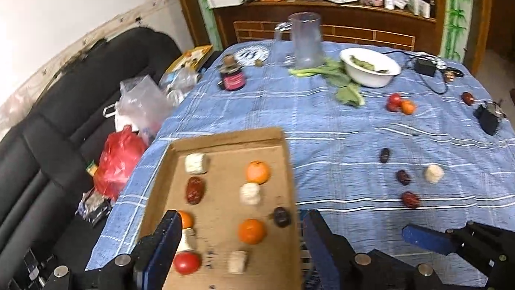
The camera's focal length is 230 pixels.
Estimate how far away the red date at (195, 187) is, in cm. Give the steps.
Real span ≈ 4.5 cm
Edge pixels: (192, 205), (198, 176)
Span in the image = √((198 − 192)² + (205 − 176)²) = 30 px
Depth = focal length × real span ÷ span in the image = 230 × 4.5 ÷ 30 = 34.5 cm
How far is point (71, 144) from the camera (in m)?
0.843
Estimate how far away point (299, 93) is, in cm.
49.4
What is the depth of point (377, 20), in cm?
75.9
